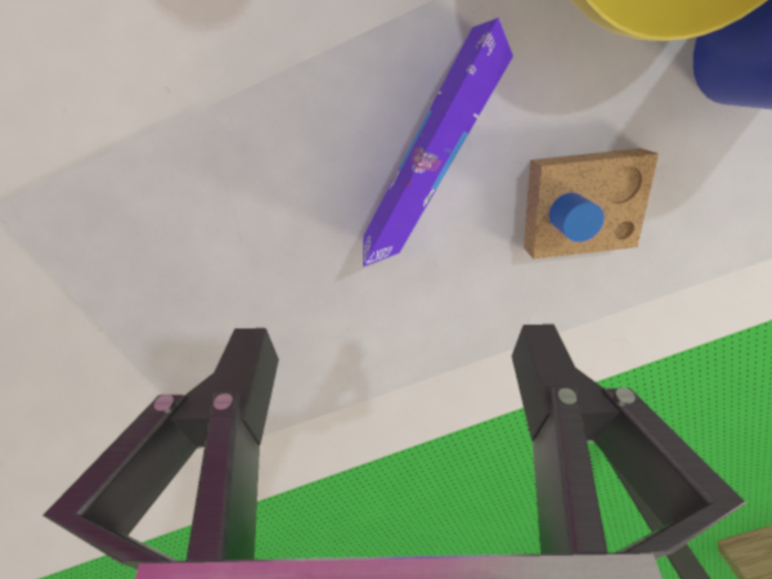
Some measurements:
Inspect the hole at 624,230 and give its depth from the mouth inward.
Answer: 5 millimetres.
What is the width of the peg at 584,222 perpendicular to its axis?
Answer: 23 millimetres.
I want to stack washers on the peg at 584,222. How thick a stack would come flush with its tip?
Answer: 22 millimetres.
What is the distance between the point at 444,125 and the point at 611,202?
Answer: 122 millimetres.
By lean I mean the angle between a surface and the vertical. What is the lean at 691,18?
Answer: 20 degrees.
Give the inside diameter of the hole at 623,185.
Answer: 22 millimetres.
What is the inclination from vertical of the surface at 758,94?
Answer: 0 degrees.
